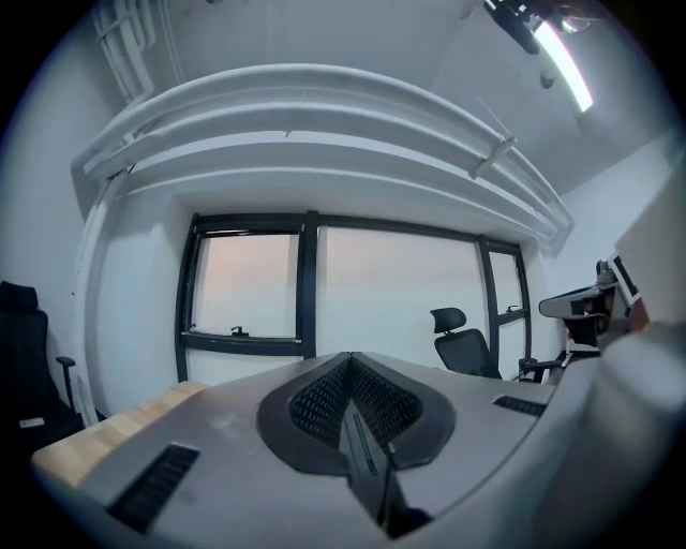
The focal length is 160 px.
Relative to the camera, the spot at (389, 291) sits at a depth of 112.1 cm.
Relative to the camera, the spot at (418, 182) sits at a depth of 101.2 cm.
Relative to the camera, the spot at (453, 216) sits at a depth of 108.5 cm.
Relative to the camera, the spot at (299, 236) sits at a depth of 104.3 cm.
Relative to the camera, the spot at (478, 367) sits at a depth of 77.5 cm.
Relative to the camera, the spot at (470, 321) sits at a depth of 119.2 cm.
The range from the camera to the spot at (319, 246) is 110.2 cm.
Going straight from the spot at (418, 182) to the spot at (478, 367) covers 131.1 cm.
